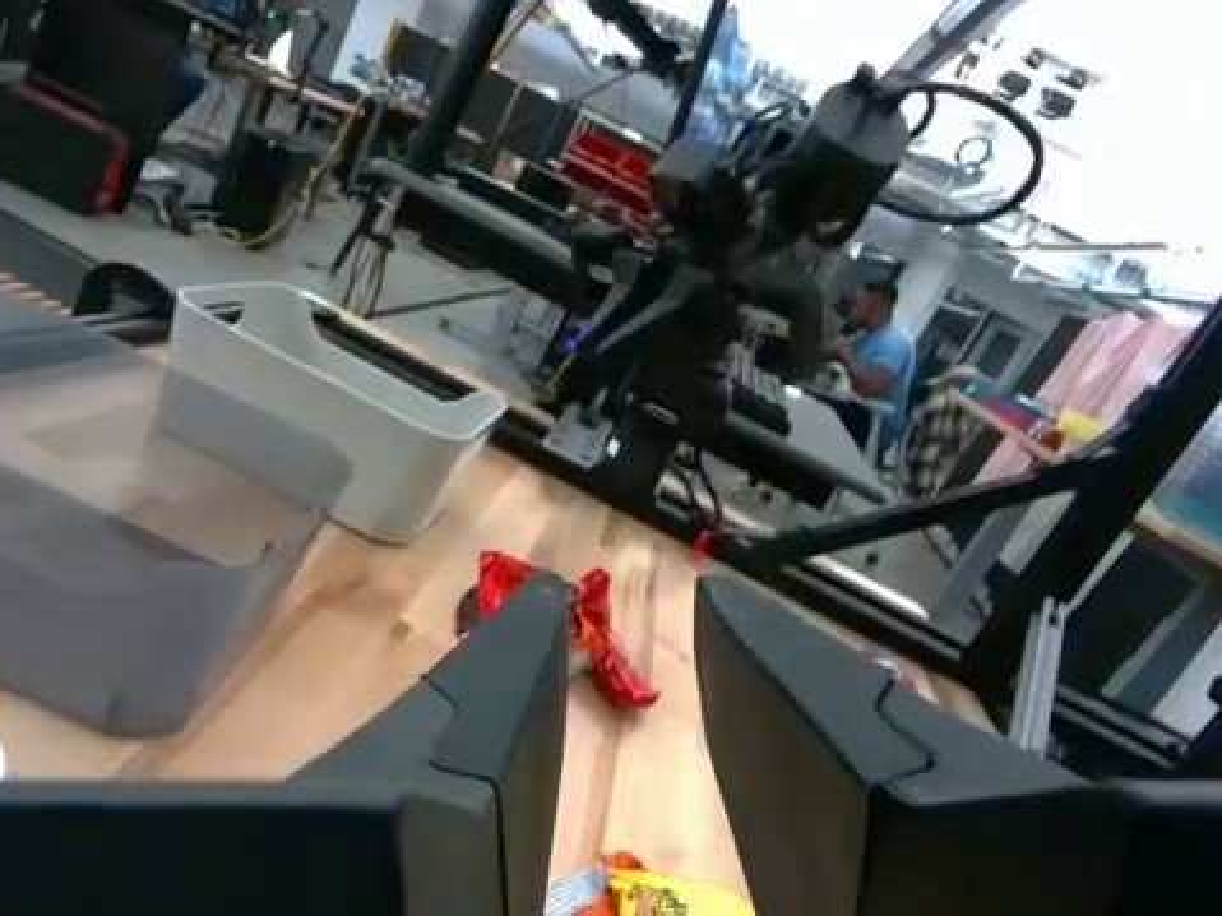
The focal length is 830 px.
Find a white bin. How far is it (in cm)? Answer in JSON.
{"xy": [406, 435], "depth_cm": 46.2}
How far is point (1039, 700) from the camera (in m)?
0.664
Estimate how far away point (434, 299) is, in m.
4.551
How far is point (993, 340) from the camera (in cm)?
391.6
